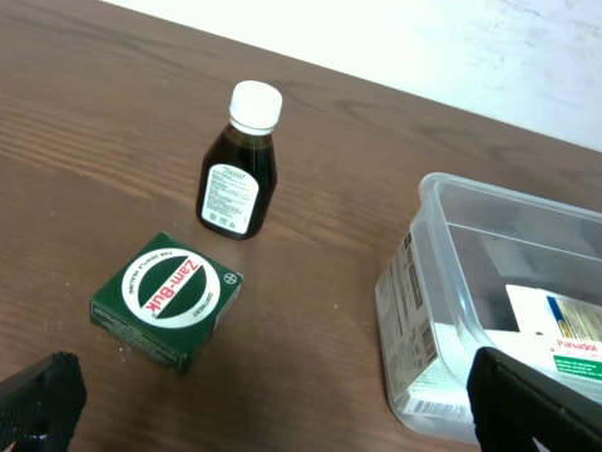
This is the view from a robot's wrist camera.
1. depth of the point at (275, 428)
22.1 cm
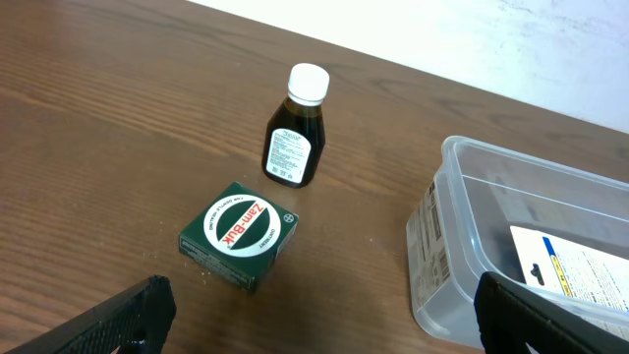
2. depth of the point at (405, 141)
41.1 cm
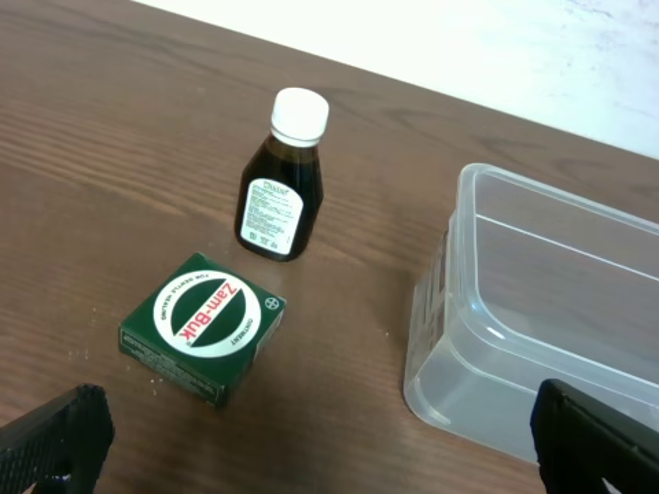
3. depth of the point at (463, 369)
20.6 cm
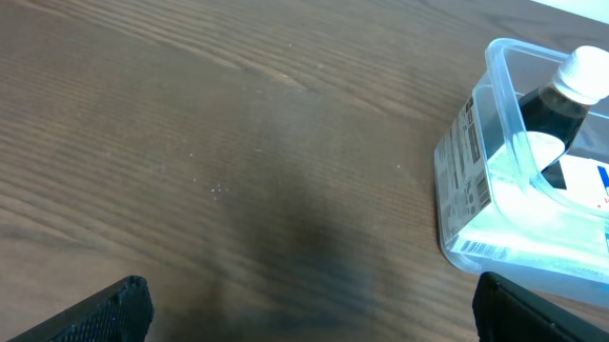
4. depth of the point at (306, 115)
28.8 cm
